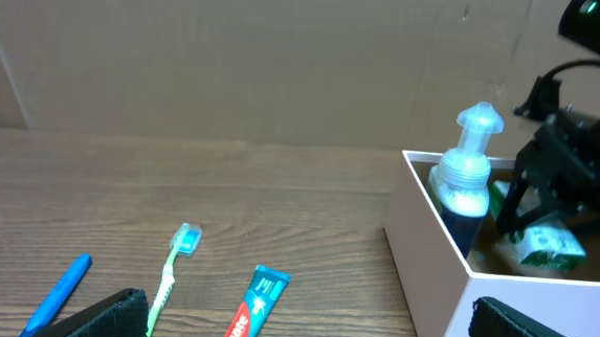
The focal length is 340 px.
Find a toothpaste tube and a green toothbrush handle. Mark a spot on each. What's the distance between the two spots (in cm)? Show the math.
Toothpaste tube: pixel (270, 281), depth ≈ 31.5 cm
Green toothbrush handle: pixel (168, 277), depth ≈ 31.0 cm
Offset across the image ≈ 9.3 cm
Depth offset = 31.5 - 31.0 = 0.5 cm
Straight-line distance = √(offset across the image² + depth offset²) = √(9.3² + 0.5²) = 9.3 cm
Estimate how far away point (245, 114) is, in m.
0.587
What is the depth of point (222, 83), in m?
0.557
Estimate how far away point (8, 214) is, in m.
0.382
